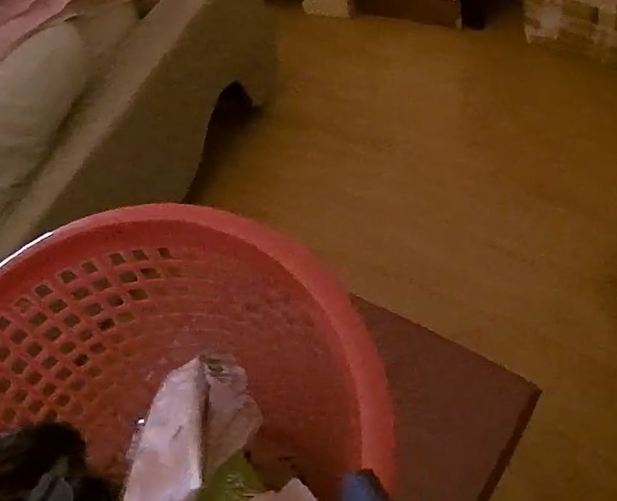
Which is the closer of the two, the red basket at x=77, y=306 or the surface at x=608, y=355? The red basket at x=77, y=306.
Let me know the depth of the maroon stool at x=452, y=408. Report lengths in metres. Approximately 0.319 m.
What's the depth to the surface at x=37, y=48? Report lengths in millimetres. Approximately 701 mm.
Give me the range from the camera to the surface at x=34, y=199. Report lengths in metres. Approximately 0.695 m.
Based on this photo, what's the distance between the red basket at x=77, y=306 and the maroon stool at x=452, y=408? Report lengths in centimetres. Approximately 23.4 cm.
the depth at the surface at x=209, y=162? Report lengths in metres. Approximately 1.046 m.
